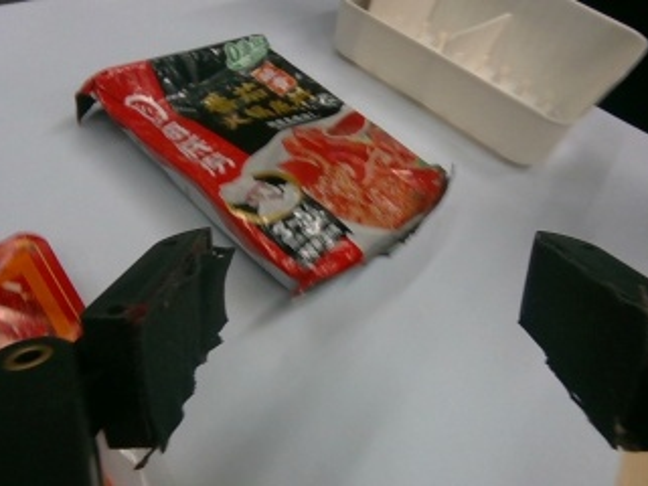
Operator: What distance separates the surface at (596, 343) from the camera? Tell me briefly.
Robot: It's 3.0 inches away.
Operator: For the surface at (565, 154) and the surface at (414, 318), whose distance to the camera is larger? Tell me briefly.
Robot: the surface at (565, 154)
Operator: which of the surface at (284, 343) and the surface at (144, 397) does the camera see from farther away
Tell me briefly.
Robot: The surface at (284, 343) is further away.
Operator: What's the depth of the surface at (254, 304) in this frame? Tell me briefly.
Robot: It's about 8.7 inches away.
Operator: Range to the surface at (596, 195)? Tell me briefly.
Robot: It's 14.1 inches away.
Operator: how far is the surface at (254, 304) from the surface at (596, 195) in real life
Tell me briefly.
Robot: 11.9 inches
